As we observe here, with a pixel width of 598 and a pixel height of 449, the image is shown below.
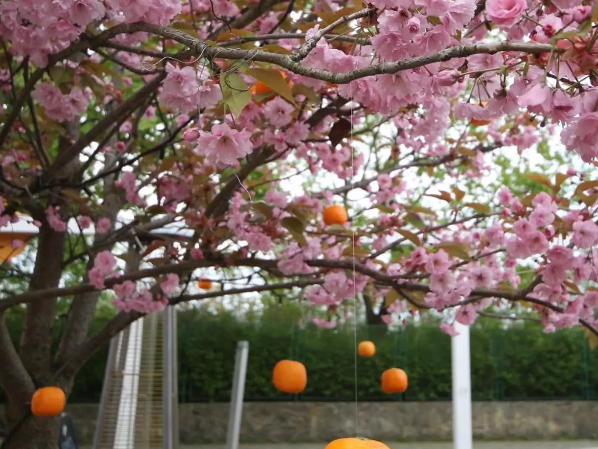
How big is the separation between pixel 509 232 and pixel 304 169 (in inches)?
64.2

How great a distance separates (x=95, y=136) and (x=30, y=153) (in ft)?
3.67

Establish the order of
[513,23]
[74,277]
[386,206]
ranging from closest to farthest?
[513,23]
[386,206]
[74,277]

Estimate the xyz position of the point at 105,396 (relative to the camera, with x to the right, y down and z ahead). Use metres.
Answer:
(-1.02, 0.91, 4.10)

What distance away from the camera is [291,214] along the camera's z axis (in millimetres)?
2786

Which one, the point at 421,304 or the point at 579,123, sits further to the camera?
the point at 421,304

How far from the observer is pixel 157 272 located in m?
2.64

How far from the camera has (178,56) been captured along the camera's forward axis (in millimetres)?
1587

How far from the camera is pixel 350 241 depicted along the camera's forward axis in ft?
11.3

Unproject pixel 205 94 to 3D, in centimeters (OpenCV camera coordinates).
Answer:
(-20, -28, 156)

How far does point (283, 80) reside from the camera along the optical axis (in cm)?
136

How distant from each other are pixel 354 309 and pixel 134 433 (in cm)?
145

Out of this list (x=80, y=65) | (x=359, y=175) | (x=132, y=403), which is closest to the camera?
(x=80, y=65)

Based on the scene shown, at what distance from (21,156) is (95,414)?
627 centimetres

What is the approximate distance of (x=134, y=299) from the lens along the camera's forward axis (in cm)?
308

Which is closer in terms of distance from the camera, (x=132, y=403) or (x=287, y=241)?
(x=287, y=241)

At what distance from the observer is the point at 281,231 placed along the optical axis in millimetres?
2911

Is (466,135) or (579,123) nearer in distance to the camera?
(579,123)

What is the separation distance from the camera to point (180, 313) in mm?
11248

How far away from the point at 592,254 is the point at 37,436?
7.91ft

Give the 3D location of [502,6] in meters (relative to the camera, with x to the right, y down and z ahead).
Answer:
(0.30, -0.33, 1.07)

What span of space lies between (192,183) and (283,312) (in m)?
9.77

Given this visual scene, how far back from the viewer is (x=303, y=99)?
2.28 metres
